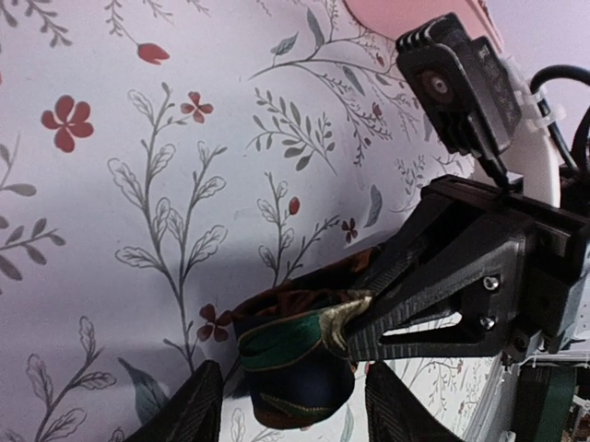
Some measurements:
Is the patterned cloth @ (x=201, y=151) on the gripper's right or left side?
From what I can see, left.
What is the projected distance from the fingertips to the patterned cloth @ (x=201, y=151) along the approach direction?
Around 0.041 m forward.
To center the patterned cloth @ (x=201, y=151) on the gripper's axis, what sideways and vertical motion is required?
It's 0.032 m left and 0.063 m up.
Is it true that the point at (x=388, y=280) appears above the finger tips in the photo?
Yes.
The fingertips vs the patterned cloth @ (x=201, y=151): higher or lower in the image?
The fingertips are lower in the image.
